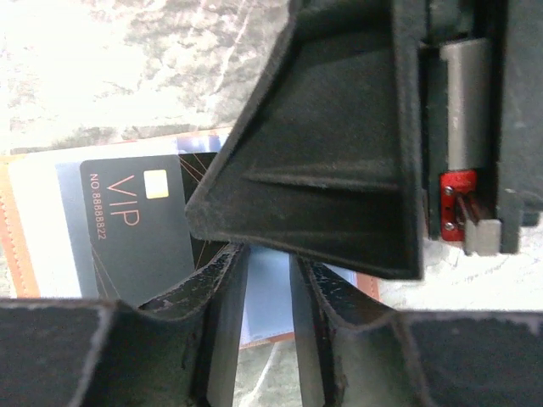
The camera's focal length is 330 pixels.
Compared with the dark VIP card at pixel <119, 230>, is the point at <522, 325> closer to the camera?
Yes

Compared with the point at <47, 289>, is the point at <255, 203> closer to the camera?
Yes

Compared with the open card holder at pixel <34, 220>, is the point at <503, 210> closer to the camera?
Yes

